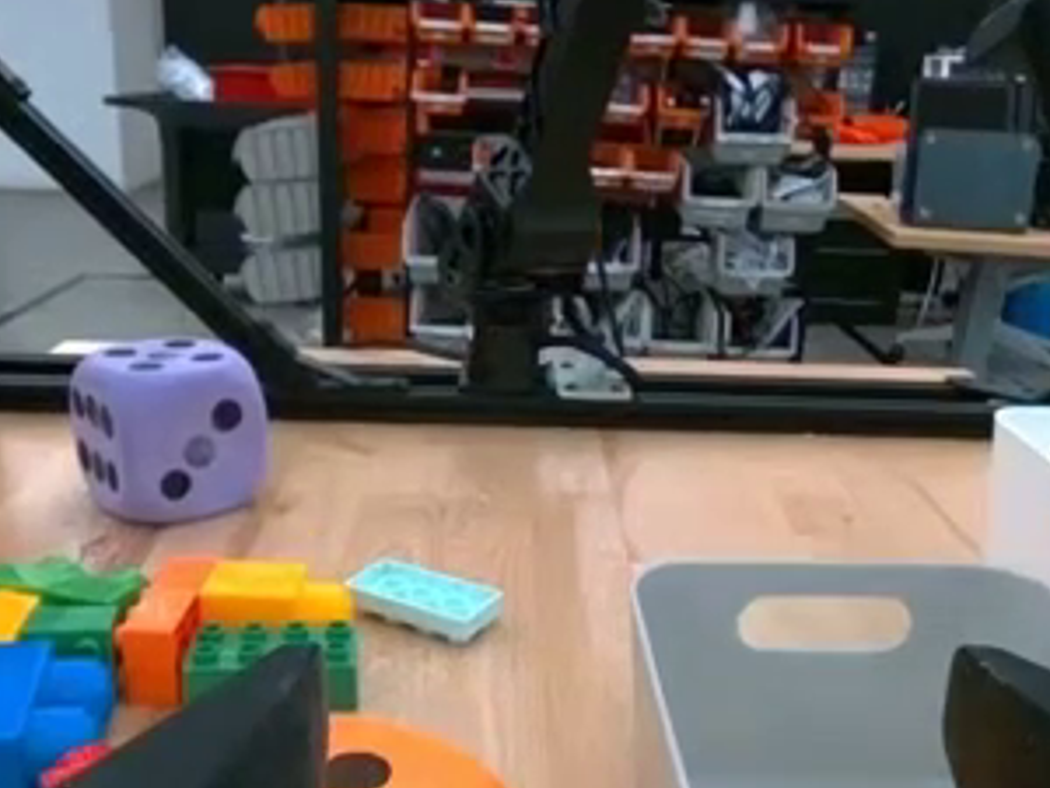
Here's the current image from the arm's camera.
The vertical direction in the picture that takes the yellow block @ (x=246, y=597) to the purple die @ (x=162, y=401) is up.
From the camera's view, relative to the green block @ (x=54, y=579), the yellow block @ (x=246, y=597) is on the right.
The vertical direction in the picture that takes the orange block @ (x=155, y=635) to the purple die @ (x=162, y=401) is up.
